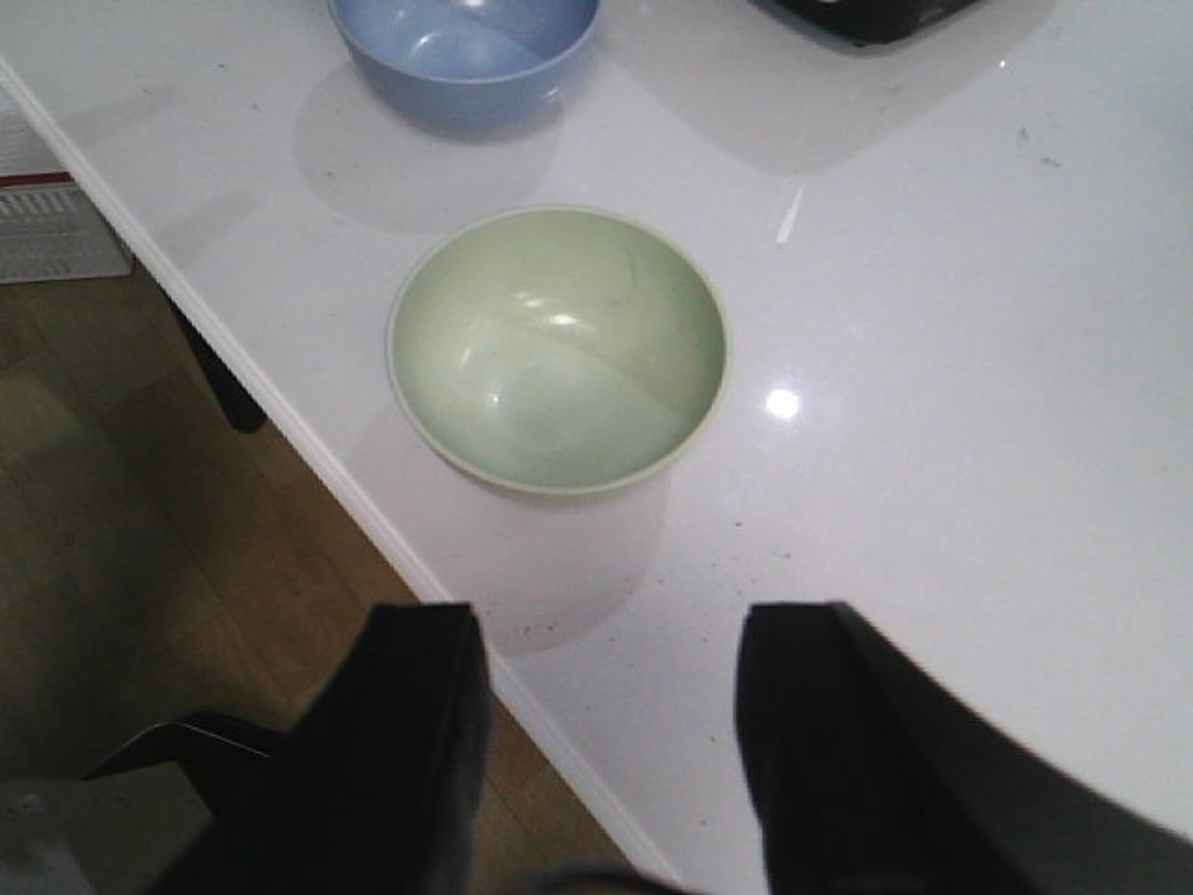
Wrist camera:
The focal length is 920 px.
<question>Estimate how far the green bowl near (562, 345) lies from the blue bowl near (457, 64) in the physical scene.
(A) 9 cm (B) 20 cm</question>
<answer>(B)</answer>
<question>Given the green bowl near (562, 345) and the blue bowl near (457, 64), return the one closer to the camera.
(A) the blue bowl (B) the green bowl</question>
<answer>(B)</answer>
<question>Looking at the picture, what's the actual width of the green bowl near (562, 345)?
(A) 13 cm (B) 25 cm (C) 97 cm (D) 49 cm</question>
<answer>(A)</answer>
